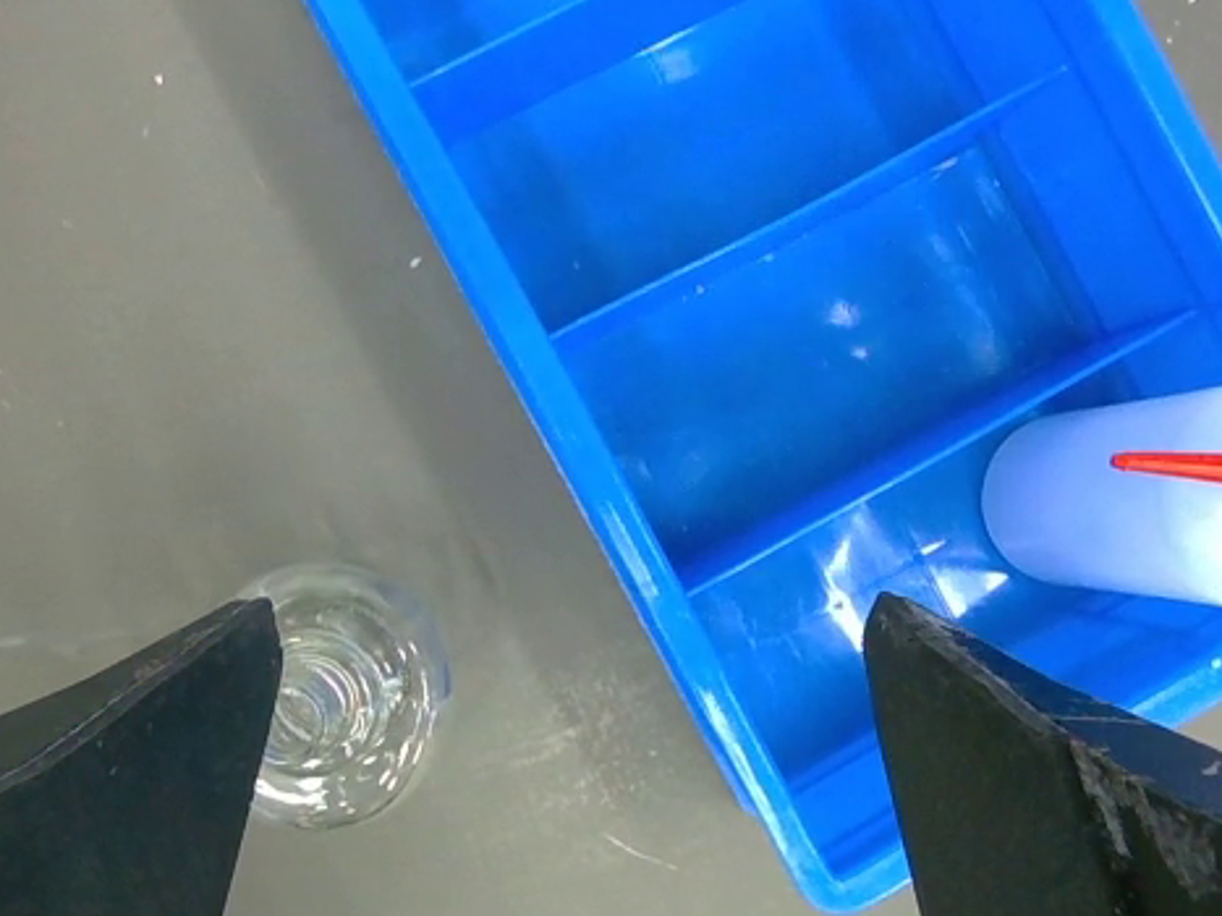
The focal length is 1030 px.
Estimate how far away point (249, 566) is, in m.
0.34
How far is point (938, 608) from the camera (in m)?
0.35
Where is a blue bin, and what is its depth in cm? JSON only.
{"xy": [812, 171], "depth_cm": 35.5}
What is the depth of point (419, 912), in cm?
34.2
